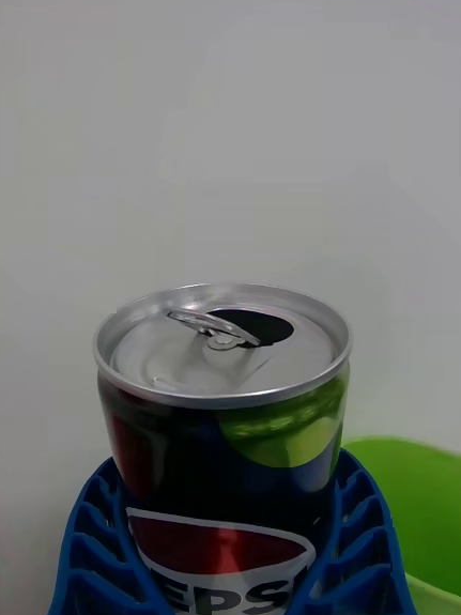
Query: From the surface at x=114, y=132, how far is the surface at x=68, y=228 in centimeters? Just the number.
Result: 5.8
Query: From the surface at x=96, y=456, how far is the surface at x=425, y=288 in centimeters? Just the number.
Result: 28.8
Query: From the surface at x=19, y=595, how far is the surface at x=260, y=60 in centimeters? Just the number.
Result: 37.0
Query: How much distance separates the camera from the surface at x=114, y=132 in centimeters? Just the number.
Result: 22.8
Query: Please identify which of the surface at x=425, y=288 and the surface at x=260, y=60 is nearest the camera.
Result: surface at x=260, y=60
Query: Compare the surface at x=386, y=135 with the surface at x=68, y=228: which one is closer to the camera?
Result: surface at x=68, y=228
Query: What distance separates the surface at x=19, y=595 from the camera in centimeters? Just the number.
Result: 27.1
